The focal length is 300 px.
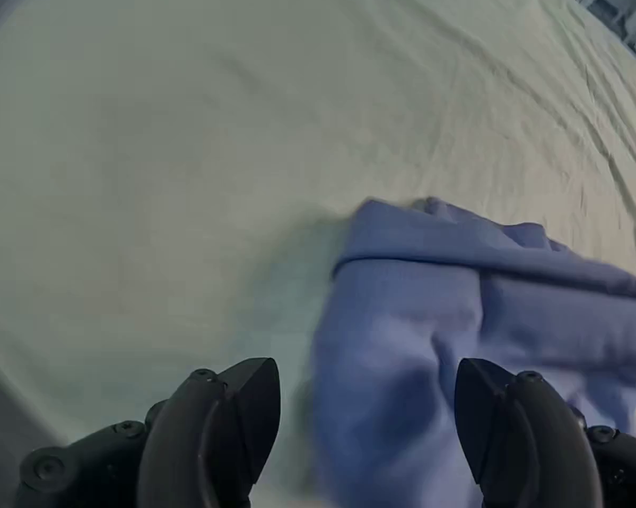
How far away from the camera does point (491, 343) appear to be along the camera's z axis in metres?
0.154

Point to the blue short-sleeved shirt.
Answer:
[481,350]

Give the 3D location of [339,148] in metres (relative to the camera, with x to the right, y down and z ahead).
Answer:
(0.013, -0.070, 0.192)

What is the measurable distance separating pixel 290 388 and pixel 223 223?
0.325 feet

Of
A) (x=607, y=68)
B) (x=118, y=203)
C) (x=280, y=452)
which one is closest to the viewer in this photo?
(x=280, y=452)

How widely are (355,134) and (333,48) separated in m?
0.093

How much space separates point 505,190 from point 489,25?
0.845ft

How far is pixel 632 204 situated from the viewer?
0.210 metres

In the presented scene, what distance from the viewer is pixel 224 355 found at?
0.154 meters

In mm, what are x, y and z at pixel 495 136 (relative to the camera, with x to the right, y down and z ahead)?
(146, -99, 209)

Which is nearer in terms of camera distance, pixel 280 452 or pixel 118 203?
pixel 280 452

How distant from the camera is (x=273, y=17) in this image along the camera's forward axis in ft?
0.725

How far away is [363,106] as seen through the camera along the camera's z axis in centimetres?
20.2

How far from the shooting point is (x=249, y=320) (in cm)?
16.1

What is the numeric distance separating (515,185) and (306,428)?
8.93 inches

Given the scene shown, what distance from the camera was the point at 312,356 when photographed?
15.7 cm

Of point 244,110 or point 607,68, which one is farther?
point 607,68

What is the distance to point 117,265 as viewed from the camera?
6.35 inches
